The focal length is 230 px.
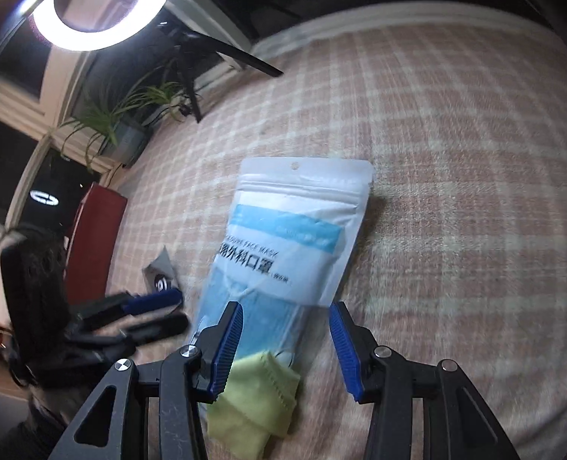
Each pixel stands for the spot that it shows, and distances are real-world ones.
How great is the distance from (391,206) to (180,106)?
535mm

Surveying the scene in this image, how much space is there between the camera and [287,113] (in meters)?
0.250

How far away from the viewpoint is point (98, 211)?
38.7cm

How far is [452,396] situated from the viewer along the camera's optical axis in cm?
4.4

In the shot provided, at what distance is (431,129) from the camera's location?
153mm

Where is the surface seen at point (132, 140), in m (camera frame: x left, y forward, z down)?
(0.413, 0.503, -0.254)

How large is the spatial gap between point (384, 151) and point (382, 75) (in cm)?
11.7

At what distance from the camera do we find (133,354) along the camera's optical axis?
113 mm

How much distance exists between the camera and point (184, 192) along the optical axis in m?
0.304

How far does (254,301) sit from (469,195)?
173 mm

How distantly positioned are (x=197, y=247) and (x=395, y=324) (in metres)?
0.210

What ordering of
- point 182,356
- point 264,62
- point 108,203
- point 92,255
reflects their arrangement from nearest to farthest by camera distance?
point 182,356 < point 264,62 < point 92,255 < point 108,203

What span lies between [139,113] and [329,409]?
2.640 ft

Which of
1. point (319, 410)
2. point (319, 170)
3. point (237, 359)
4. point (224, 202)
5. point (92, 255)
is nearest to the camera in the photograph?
point (319, 410)

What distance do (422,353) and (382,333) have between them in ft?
0.099

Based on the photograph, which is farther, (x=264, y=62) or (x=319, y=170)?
(x=264, y=62)

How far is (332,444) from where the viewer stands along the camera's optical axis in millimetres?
107

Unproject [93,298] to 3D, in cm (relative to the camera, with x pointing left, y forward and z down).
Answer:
(40.8, 35.3, 13.6)

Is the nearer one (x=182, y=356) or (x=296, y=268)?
(x=182, y=356)

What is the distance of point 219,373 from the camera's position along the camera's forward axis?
0.229 ft

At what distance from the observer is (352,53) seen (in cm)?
24.0

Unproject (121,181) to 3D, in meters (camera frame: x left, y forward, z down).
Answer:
(0.484, 0.563, -0.156)

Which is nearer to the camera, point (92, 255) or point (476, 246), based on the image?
point (476, 246)
